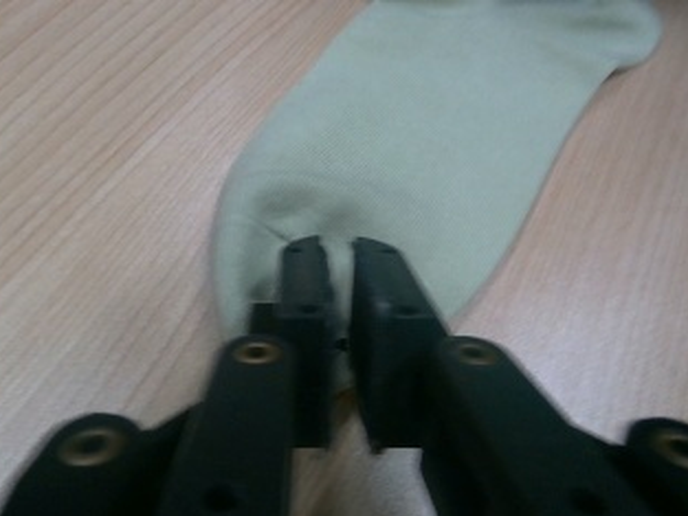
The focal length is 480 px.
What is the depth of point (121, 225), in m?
0.125
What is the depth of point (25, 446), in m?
0.099
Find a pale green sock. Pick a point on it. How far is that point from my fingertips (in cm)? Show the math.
Where the fingertips would meet: pixel (333, 295), depth ≈ 11.4 cm
Pale green sock: pixel (401, 152), depth ≈ 13.7 cm
Forward = object depth - fingertip depth = 13.7 - 11.4 = 2.3 cm
Right of the fingertips ≈ 2.1 cm
Down from the fingertips ≈ -3.9 cm
Distance = √(forward² + right² + down²) = √(2.3² + 2.1² + (-3.9)²) = 5.0 cm
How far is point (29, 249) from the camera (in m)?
0.121
